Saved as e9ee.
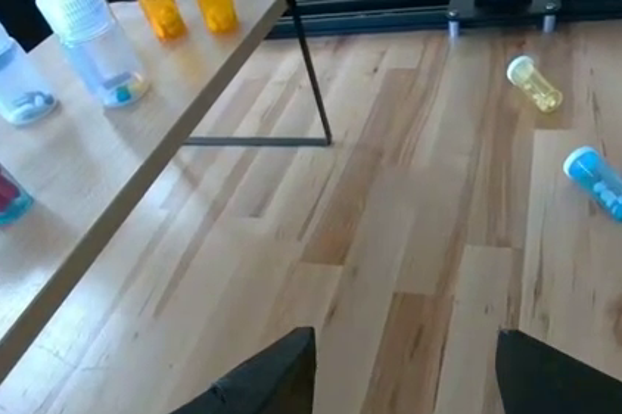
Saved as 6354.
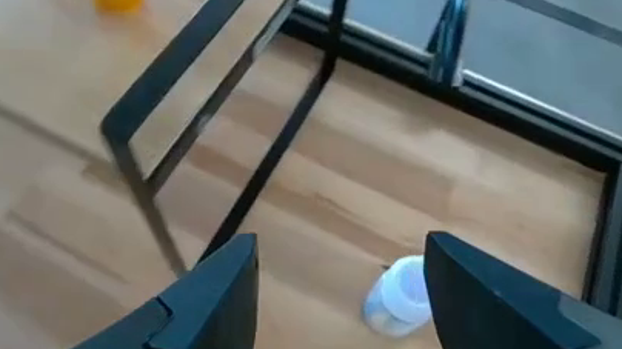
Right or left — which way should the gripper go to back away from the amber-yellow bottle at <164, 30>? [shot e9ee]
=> right
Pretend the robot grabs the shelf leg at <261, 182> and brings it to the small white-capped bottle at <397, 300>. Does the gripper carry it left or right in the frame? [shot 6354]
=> right
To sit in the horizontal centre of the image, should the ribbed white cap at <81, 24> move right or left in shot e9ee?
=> right
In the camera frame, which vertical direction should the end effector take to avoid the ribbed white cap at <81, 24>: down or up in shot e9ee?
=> down
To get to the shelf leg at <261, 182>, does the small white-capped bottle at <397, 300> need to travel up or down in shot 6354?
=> up
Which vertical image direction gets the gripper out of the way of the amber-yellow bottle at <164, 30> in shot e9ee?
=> down
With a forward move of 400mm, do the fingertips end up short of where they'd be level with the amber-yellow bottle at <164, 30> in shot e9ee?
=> no
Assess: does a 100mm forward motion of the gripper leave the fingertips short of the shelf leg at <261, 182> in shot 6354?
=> yes
